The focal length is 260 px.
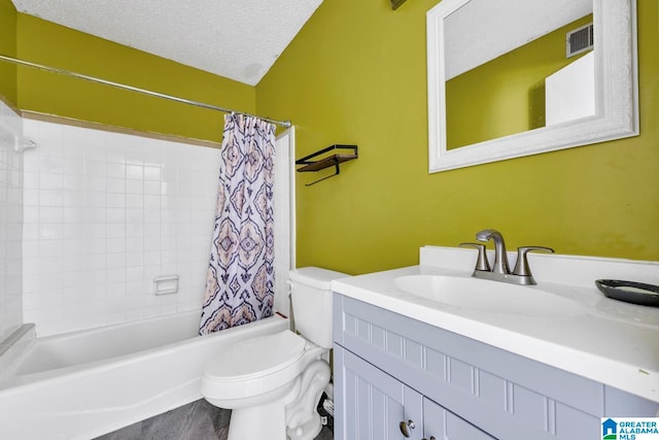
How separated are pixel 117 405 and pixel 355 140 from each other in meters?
1.76

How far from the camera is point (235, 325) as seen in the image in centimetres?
184

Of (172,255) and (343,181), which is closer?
(343,181)

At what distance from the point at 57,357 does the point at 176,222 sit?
41.6 inches

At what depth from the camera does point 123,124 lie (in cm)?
209

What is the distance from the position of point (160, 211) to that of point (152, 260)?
1.26 feet

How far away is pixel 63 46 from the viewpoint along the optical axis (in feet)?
6.27

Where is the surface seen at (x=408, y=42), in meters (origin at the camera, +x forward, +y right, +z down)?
(1.15, 0.35, -0.79)

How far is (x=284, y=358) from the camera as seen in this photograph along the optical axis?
45.7 inches

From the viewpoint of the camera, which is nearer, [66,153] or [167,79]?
[66,153]

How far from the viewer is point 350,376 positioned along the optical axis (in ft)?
2.71

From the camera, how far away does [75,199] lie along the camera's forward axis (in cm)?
176

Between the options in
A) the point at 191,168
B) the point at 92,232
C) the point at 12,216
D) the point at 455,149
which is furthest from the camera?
the point at 191,168

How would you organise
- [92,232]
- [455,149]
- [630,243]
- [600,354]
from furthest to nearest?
[92,232] > [455,149] > [630,243] > [600,354]

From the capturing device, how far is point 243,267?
185cm

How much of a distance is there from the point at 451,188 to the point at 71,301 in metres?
2.41

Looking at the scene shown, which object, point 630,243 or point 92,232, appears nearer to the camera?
point 630,243

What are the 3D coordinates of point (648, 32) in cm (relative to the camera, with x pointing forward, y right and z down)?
(63, 77, -45)

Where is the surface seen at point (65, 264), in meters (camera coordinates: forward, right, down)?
(1.72, -1.76, 0.29)

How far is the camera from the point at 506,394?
468 mm

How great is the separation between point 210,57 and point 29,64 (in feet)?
4.05

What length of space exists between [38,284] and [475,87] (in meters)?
2.65

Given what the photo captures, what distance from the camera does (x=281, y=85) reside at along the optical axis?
2.22 meters
